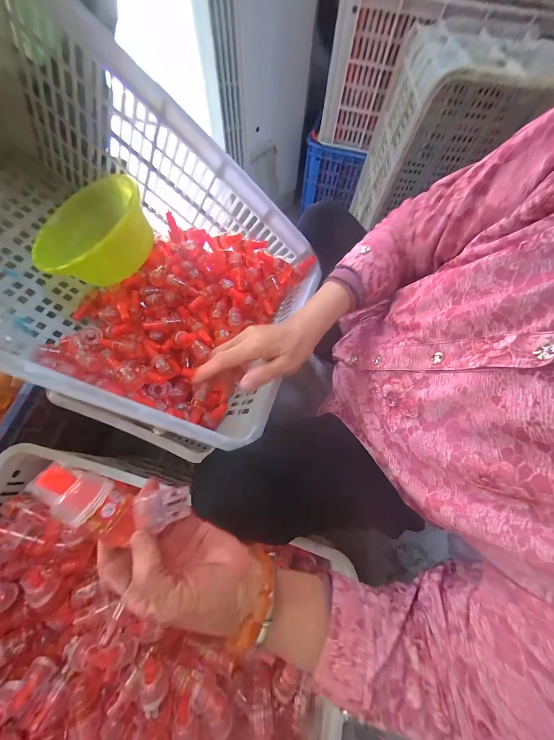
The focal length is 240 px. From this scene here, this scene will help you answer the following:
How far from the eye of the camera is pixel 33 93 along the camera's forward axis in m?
0.389

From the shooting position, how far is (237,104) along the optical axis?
2.659ft

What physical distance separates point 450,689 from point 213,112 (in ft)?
4.669

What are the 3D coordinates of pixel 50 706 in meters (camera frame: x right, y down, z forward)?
(-0.302, 0.448, 0.319)

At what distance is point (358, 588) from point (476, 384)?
0.742ft

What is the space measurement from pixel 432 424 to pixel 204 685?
1.406 feet

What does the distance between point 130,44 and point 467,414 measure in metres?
1.514

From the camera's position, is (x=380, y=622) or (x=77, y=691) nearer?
(x=380, y=622)

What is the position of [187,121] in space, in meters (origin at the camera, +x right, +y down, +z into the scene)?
(-0.139, -0.384, 0.367)

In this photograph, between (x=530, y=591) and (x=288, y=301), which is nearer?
(x=530, y=591)

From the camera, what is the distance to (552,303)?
15.3cm

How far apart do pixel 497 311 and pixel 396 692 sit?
30.5 centimetres

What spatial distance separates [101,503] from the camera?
168mm

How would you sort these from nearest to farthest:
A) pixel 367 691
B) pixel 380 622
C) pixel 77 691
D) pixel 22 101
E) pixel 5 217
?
pixel 367 691, pixel 380 622, pixel 77 691, pixel 22 101, pixel 5 217

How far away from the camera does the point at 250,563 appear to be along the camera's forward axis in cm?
21.1

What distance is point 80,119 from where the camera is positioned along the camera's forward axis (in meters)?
0.406

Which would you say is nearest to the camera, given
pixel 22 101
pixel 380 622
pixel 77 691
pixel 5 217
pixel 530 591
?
pixel 530 591

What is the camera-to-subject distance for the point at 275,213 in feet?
1.458

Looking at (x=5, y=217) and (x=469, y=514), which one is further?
(x=5, y=217)

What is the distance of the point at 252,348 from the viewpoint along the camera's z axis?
0.844 ft

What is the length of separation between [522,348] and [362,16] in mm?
1090

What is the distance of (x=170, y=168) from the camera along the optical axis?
0.441 meters

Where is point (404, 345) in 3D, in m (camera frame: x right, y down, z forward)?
(0.140, -0.027, 0.263)
